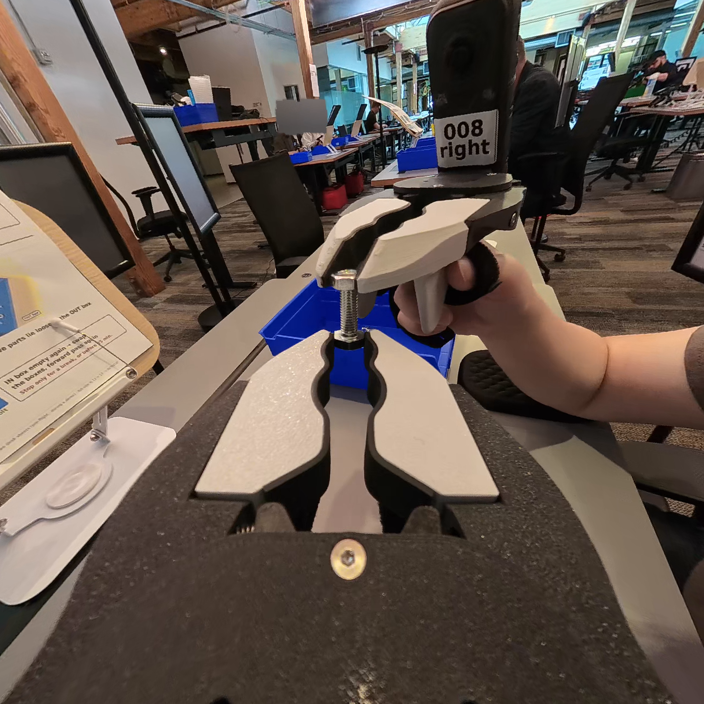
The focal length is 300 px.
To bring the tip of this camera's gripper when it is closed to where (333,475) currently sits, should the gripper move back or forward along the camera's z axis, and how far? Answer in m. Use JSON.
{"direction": "forward", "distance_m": 0.233}

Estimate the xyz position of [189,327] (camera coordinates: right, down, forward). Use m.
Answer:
(-1.227, -0.181, 2.224)

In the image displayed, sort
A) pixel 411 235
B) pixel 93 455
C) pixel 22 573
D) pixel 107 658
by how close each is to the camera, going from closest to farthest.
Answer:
pixel 107 658 → pixel 411 235 → pixel 22 573 → pixel 93 455

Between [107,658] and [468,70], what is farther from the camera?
[468,70]

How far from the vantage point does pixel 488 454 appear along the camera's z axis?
0.239 ft

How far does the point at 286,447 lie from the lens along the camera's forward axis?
0.073m

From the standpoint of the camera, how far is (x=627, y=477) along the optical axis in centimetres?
33.1

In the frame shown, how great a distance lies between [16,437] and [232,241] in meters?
4.171

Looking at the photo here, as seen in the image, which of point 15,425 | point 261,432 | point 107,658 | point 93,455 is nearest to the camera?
point 107,658

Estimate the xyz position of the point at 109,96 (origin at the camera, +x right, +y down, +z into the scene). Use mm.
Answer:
(-3251, -3423, 3959)

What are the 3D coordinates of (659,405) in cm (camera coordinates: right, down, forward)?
(29.4, 5.1, 28.3)

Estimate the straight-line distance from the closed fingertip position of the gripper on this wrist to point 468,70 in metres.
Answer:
0.161

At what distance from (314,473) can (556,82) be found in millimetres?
2164

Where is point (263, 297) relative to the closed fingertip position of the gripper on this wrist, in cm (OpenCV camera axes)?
(-24.8, -14.5, 68.1)

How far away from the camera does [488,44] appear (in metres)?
0.150

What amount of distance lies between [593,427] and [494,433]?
1.359 ft

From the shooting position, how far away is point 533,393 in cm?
33.2

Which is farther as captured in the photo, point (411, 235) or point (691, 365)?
point (691, 365)

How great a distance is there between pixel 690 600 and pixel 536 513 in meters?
0.481

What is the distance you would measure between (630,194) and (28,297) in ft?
15.723

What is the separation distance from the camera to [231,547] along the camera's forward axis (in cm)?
5.0

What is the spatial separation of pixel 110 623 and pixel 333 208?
5106mm

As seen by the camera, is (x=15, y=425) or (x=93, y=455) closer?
(x=15, y=425)

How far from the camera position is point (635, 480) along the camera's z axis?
1.407ft

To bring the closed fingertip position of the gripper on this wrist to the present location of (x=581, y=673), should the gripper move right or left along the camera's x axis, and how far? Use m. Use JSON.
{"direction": "right", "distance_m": 0.031}

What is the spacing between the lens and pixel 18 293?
308mm

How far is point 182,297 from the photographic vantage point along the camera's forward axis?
2.686m
